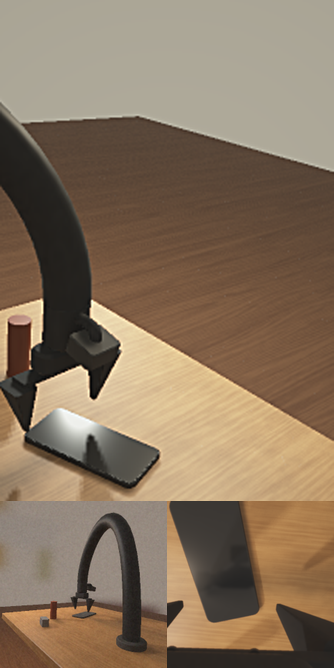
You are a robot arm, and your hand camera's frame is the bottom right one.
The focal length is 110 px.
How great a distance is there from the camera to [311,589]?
159 millimetres

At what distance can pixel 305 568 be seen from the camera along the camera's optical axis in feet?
0.490

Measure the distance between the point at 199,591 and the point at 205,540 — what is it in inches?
2.50

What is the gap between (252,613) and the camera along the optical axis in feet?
0.494

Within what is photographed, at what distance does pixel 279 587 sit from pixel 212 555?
3.82 inches

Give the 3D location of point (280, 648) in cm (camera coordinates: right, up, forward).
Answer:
(4.8, -10.4, 18.1)

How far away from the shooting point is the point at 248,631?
167 millimetres

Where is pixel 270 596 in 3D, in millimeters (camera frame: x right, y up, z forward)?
(28, -16, 155)

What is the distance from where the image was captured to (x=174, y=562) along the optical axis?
0.131m

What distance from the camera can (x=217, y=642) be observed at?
0.549 feet

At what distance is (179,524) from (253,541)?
86 millimetres

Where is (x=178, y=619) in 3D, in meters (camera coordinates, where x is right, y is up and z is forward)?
(-0.107, -0.053, 0.151)

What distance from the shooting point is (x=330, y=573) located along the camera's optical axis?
155 millimetres

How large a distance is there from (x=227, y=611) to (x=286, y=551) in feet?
0.361

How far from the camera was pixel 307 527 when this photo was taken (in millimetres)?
137

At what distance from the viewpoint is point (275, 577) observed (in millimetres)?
149
